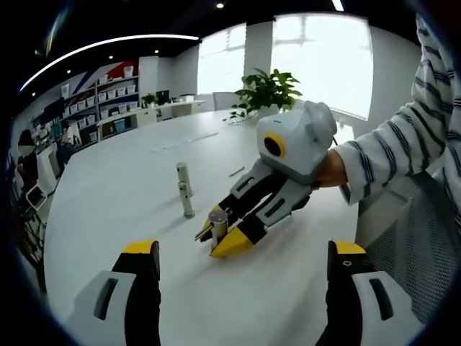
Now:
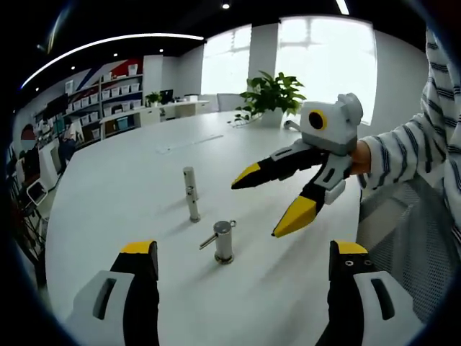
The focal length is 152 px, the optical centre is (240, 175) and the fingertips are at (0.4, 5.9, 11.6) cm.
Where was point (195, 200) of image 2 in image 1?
[188, 195]
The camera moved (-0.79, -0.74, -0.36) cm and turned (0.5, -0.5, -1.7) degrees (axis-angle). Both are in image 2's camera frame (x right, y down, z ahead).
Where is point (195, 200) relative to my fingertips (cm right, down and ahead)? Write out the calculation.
Match in image 1: (188, 195)
Lens distortion: small
With the camera's turn undone = (188, 195) rotated by (-0.5, 0.5, 1.7) degrees = (189, 195)
Shift in x = 189 - 195 = -6 px, too small to triangulate
Depth by eye ≈ 21.6 cm
Right of the camera ≈ -6.7 cm
Down from the camera ≈ 3.6 cm
Offset = (right, down, depth) - fingertips = (-6.7, 3.6, 21.6) - (0.4, 5.9, 11.6) = (-7.1, -2.3, 10.0) cm
Between the fingers? no
